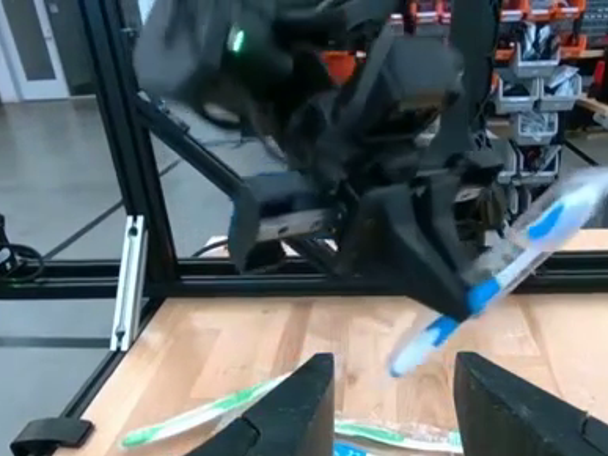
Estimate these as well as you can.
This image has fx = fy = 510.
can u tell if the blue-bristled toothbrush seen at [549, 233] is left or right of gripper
right
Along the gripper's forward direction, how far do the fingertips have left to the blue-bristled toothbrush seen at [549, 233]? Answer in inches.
about 4.8 inches
